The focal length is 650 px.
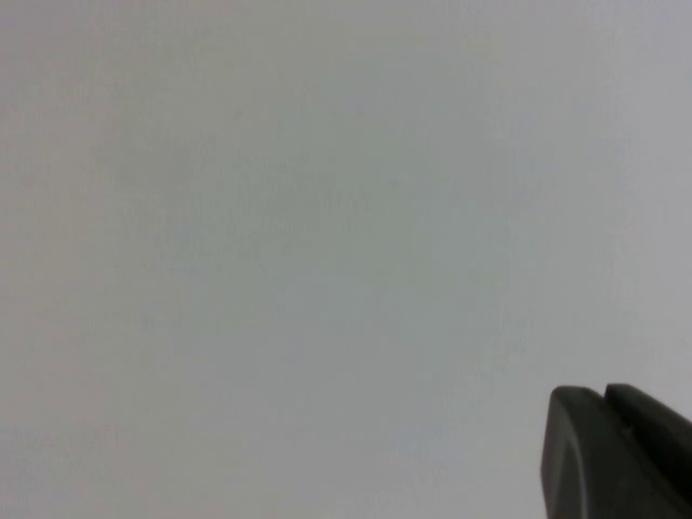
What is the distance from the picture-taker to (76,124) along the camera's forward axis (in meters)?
0.404

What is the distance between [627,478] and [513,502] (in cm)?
40.0

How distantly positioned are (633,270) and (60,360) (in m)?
0.376

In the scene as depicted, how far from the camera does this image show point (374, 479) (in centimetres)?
43.9

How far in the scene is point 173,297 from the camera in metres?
0.417

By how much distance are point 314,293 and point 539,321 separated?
0.151 metres

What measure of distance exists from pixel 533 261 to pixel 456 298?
56 millimetres

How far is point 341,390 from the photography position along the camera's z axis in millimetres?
431

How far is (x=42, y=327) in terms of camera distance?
41.6cm

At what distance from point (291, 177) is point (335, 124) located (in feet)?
0.142

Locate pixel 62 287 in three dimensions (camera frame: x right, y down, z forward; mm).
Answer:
(-176, 12, 414)

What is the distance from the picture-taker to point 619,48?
41.8cm

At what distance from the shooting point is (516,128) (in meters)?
0.419

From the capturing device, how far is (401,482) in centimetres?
44.0

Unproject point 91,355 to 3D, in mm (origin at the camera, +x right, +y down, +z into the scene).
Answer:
(-160, 55, 419)

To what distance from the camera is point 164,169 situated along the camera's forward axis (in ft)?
1.341

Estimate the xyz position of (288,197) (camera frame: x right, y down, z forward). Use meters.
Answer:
(-0.034, -0.045, 0.414)

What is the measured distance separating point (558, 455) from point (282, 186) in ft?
1.069
